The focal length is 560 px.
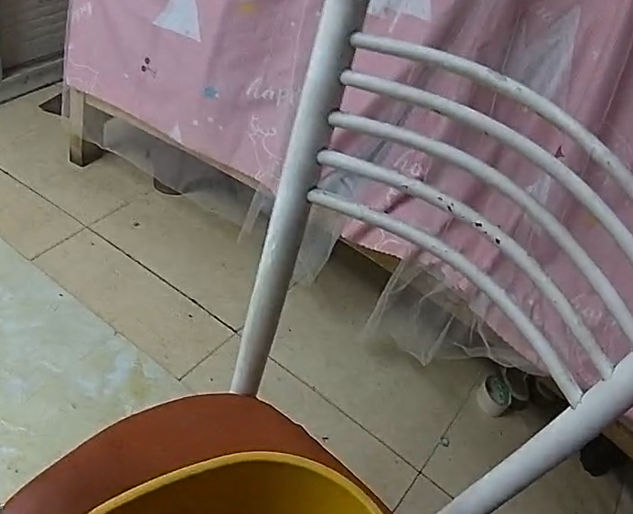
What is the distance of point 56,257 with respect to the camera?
1278mm

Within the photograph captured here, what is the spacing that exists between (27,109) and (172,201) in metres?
0.760

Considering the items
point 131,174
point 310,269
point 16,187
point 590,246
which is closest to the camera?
point 590,246

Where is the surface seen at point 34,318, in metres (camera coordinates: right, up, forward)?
(-0.617, -0.117, 1.124)

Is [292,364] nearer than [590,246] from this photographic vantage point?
No

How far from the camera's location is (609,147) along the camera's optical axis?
0.978m

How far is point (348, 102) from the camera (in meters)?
1.113

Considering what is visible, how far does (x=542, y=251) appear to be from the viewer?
1088 millimetres

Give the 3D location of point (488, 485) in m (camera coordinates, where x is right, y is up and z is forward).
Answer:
(0.160, -0.192, 0.458)

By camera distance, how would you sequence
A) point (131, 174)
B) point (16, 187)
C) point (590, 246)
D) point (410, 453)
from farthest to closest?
point (131, 174) → point (16, 187) → point (410, 453) → point (590, 246)

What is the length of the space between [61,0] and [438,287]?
5.697 feet

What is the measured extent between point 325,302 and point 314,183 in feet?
3.001

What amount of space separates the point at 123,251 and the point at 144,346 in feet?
1.025

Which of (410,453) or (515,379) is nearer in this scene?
(410,453)

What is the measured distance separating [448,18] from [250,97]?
0.461m

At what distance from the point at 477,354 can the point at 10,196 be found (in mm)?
1268

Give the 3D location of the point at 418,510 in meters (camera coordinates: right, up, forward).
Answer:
(0.221, -0.493, 1.036)

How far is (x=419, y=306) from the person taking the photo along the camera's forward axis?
1142mm

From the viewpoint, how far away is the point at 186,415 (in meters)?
0.559

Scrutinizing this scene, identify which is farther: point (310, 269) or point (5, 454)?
point (310, 269)

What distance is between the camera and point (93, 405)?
1.007 meters

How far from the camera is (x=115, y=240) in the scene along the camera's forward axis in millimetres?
1370

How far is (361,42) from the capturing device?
414 millimetres
